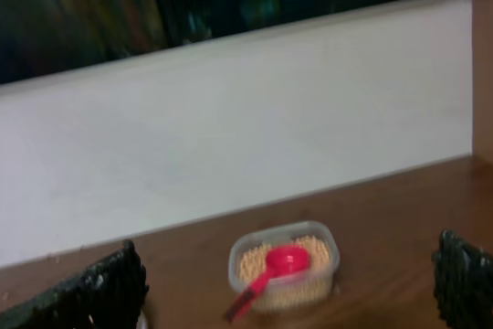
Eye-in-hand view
### Does the TCP fall short of the scoop at pixel [288, 260] after 600 millimetres along its heading?
no

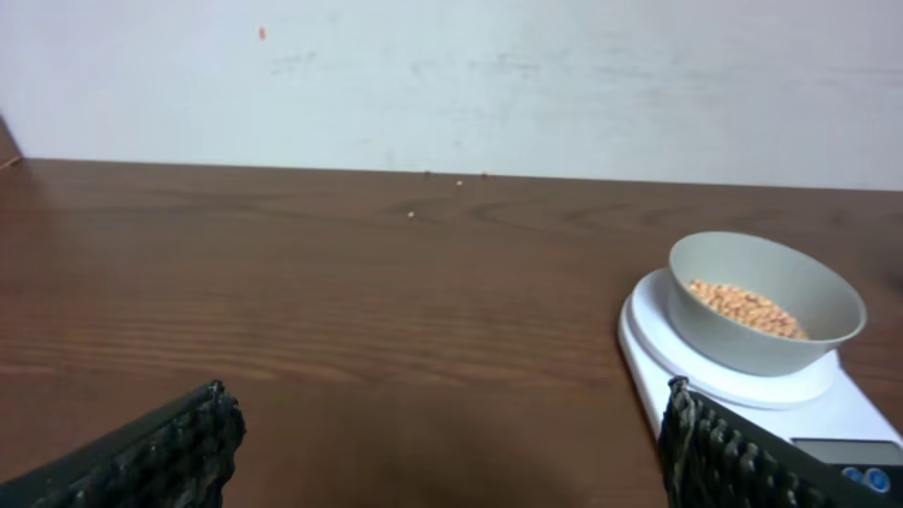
### Does the TCP fall short of the bowl at pixel [738, 260] after 100 millimetres along its heading?
yes

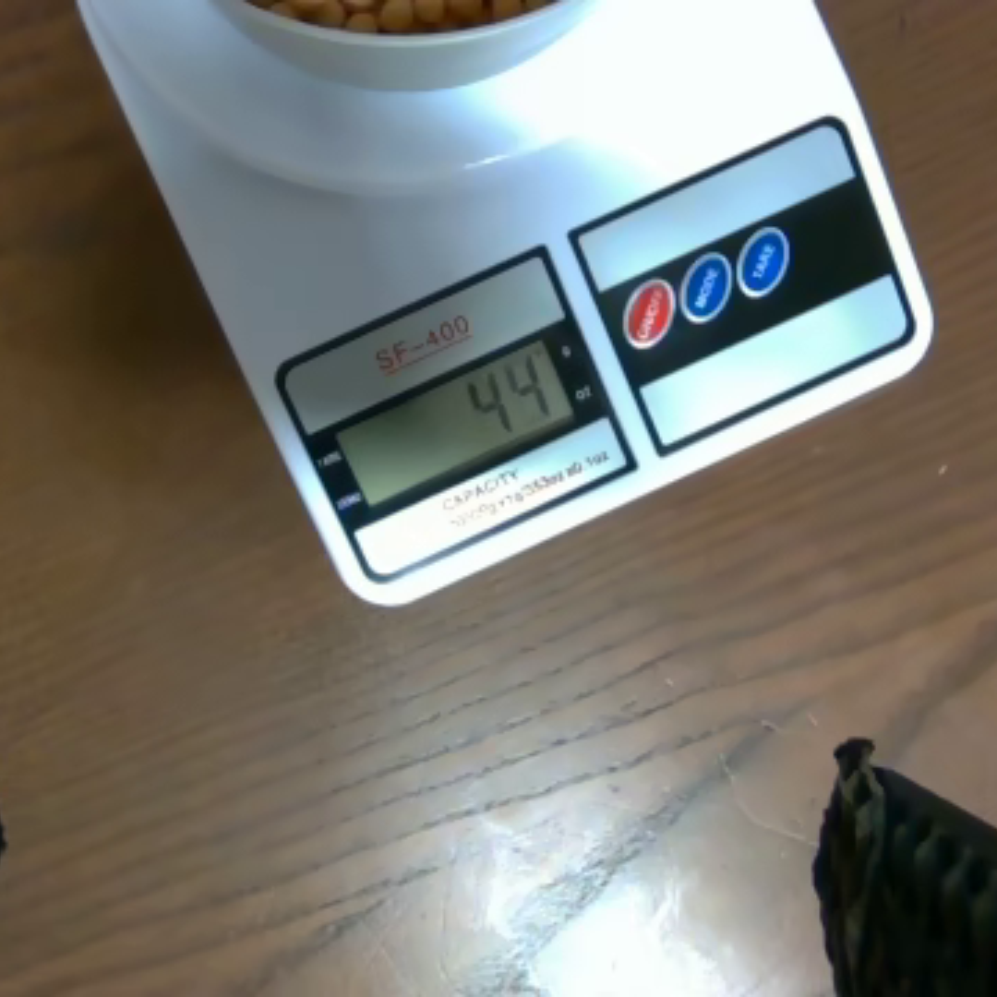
### Does the TCP fall short of the scale at pixel [558, 267] after 60 millimetres along its heading?
yes

